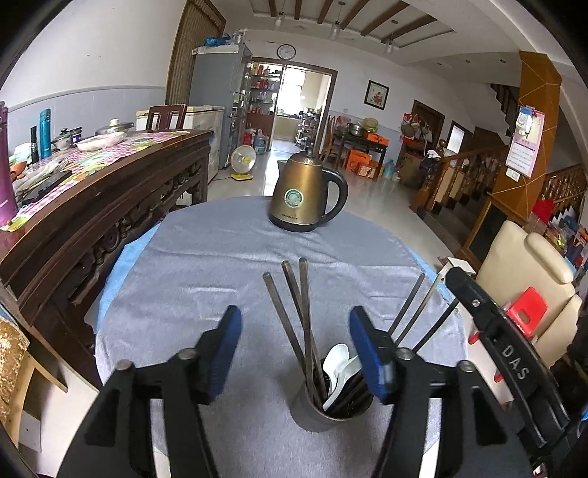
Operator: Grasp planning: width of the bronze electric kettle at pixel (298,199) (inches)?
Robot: 8.7
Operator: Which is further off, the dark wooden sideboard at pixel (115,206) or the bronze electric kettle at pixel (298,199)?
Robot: bronze electric kettle
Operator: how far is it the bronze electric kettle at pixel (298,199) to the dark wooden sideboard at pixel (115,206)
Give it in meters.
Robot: 0.457
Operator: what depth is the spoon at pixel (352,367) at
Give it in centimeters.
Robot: 20.5
